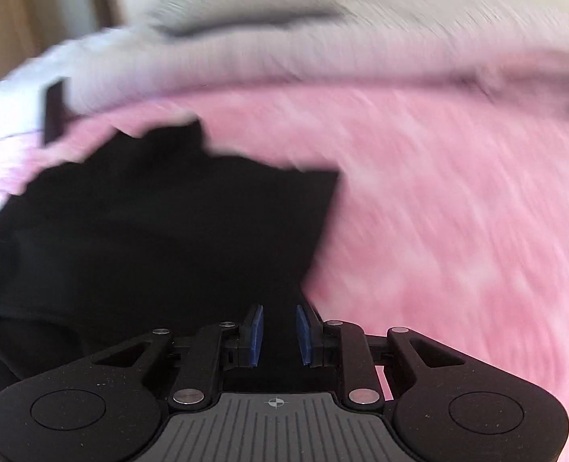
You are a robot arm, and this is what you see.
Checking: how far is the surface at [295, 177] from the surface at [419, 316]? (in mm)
173
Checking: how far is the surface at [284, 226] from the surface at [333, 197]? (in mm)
63
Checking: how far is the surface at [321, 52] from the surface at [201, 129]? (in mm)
281
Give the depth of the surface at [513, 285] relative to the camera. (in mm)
205
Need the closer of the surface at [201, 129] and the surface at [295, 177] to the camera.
surface at [295, 177]
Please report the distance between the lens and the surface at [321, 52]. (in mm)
472
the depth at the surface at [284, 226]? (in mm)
252
